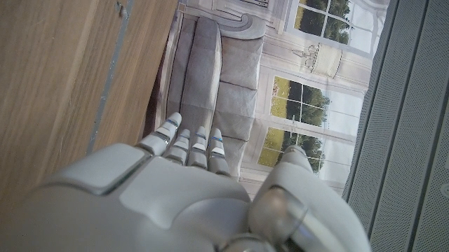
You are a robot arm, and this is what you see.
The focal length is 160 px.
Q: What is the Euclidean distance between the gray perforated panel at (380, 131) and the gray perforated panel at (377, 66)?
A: I get 535 mm.
